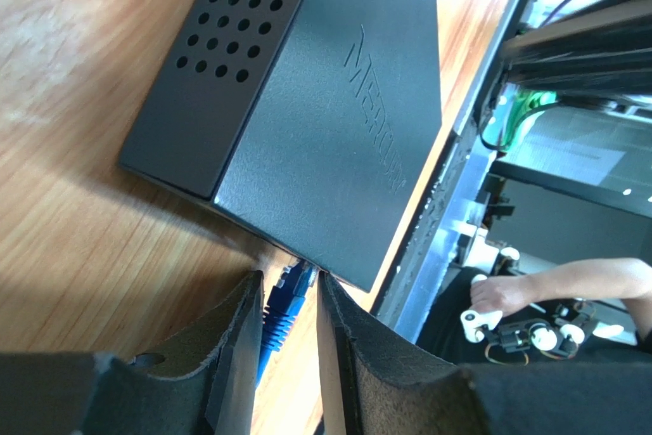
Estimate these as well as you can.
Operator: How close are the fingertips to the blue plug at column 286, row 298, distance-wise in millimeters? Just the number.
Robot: 5
